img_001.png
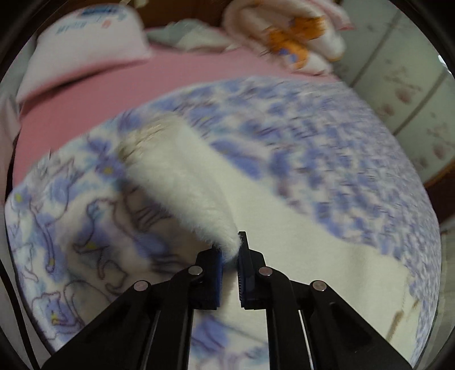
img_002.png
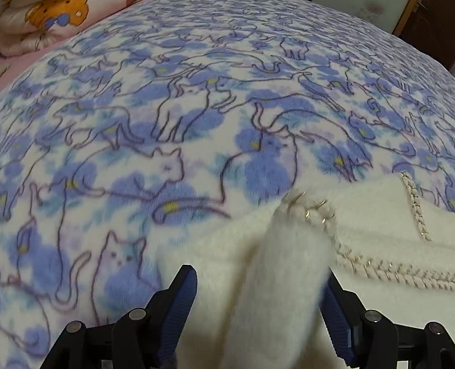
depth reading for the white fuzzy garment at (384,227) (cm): 16.1
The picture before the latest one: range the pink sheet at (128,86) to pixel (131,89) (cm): 2.2
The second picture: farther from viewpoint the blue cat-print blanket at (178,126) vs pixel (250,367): blue cat-print blanket at (178,126)
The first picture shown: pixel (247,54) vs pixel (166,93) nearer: pixel (166,93)
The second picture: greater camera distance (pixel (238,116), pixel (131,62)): pixel (131,62)
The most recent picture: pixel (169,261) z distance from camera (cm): 14.0
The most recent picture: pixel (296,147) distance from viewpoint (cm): 22.2
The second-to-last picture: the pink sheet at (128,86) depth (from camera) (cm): 29.6
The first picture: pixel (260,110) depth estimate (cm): 34.5
